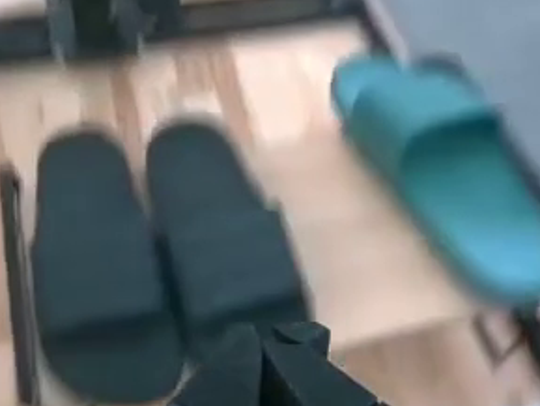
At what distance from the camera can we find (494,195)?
0.494 m

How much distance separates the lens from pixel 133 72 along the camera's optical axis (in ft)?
2.598

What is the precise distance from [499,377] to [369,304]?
8.53 inches

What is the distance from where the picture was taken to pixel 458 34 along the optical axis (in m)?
2.281

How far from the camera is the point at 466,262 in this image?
0.462 meters

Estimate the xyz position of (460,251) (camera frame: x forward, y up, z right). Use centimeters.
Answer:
(46.5, -3.7, 13.8)

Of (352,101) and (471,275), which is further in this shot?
(352,101)

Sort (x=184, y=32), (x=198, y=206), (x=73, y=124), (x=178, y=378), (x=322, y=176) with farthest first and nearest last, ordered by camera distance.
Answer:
(x=184, y=32), (x=73, y=124), (x=322, y=176), (x=198, y=206), (x=178, y=378)

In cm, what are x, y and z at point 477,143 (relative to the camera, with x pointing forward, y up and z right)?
(50.0, 4.5, 16.0)

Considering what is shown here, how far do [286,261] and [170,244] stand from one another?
0.255ft

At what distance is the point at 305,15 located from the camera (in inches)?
34.64

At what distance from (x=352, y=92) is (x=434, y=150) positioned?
9.7 cm

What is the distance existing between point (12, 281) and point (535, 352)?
0.514m

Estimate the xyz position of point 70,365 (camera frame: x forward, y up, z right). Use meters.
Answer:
(0.381, -0.107, -0.131)

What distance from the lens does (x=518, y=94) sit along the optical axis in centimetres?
211.3

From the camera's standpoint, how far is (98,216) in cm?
44.3

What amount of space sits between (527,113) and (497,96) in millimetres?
107

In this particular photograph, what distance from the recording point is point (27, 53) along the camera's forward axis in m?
0.783

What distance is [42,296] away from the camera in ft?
1.278

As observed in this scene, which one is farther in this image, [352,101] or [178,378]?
[352,101]

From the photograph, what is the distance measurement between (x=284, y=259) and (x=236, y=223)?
4.3 centimetres

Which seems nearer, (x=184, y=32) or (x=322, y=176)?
(x=322, y=176)

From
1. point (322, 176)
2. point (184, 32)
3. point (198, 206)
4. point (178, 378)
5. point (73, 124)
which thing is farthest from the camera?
point (184, 32)
